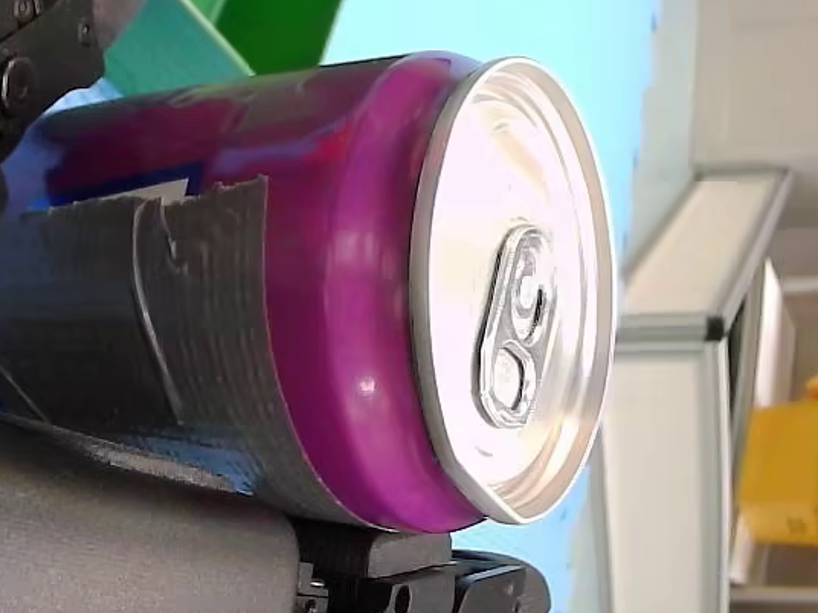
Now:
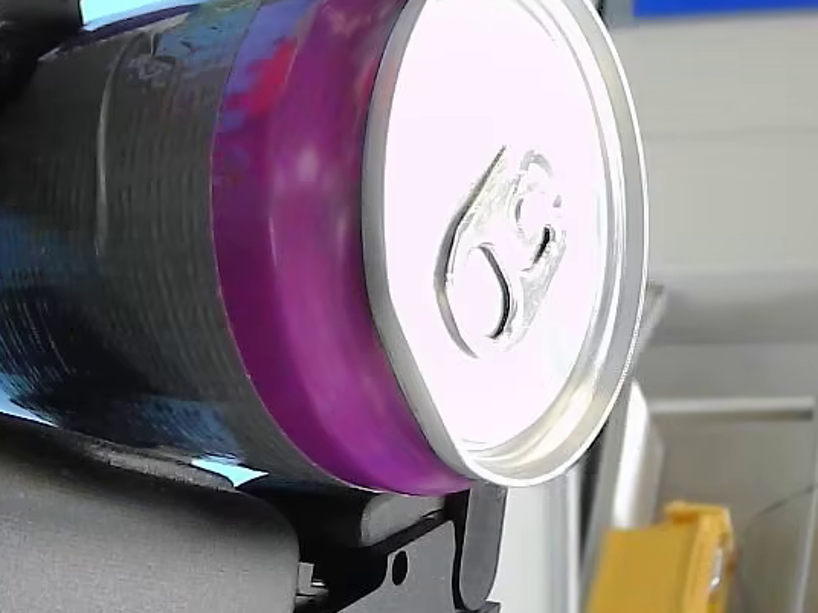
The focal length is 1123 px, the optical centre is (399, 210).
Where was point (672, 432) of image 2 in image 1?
[803, 311]
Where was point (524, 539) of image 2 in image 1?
[676, 413]
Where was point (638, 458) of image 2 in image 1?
[775, 337]
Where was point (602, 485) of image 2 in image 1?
[744, 361]
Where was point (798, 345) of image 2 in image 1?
out of view
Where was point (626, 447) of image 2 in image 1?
[764, 324]
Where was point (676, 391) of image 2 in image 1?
[807, 270]
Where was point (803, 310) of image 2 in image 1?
out of view
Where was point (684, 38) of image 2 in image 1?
out of view
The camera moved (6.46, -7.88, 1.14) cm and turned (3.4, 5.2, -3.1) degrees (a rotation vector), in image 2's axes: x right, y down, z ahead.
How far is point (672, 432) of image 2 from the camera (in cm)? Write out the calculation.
In image 1: (803, 311)
Lens distortion: too large to triangulate
Estimated depth ≈ 224.4 cm
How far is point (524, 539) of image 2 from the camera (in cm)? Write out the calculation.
In image 1: (676, 413)
Lens distortion: too large to triangulate
Estimated depth ≈ 164.3 cm
